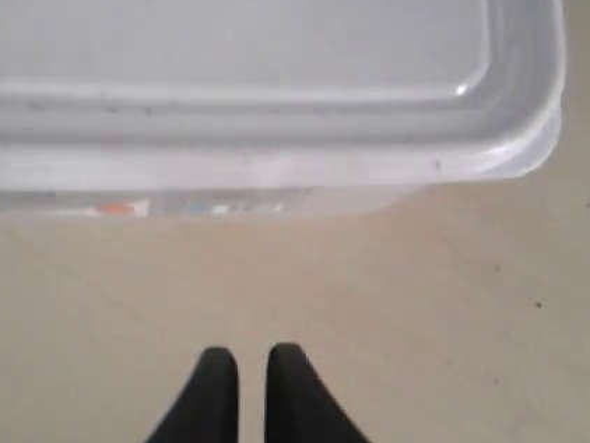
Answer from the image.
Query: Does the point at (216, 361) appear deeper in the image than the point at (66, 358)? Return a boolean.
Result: false
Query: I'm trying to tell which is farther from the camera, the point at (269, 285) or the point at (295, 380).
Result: point at (269, 285)
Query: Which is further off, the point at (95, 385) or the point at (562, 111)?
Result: point at (562, 111)
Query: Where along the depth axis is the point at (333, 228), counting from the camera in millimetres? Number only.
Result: 192
